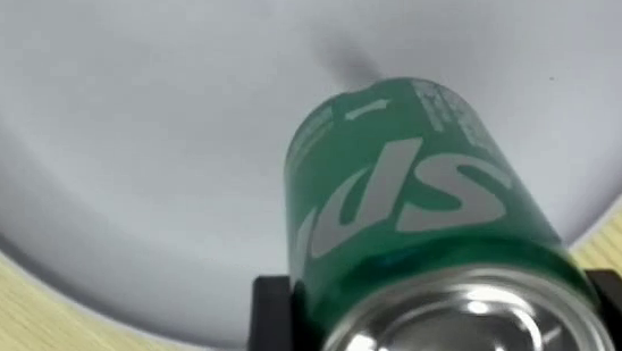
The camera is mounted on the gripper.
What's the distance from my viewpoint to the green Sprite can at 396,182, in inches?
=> About 6.5 inches
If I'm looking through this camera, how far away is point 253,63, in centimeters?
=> About 26.8 centimeters
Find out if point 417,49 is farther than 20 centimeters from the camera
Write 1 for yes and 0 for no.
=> 1
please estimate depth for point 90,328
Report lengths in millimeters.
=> About 316 millimeters
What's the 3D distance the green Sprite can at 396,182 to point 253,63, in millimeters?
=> About 115 millimeters
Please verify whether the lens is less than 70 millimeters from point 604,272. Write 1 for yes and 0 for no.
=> 0
